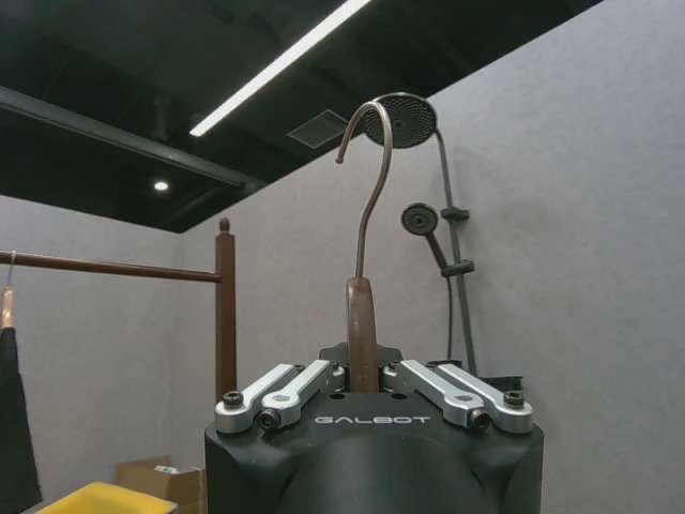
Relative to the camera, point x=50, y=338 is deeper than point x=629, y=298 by 120 centimeters.
